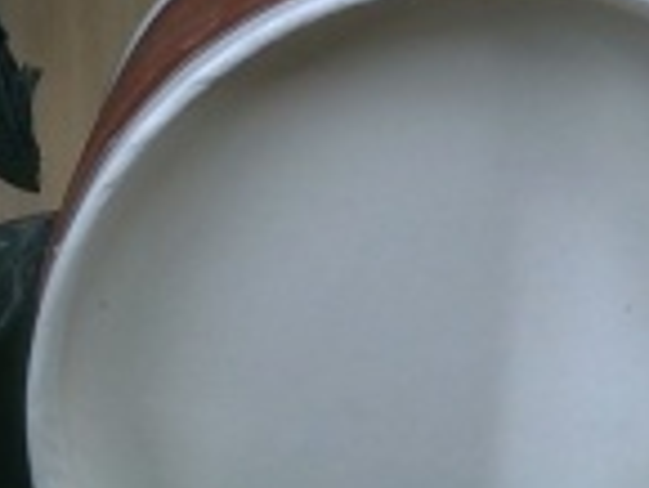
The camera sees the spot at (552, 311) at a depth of 2.9 inches.
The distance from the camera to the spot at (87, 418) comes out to 2.9 inches.
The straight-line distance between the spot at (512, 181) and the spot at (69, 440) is 1.5 inches.
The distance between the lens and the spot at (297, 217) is 2.8 inches.
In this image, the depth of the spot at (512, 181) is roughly 2.8 inches.
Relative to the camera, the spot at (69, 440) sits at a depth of 2.9 inches.
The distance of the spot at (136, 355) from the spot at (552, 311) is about 1.2 inches.
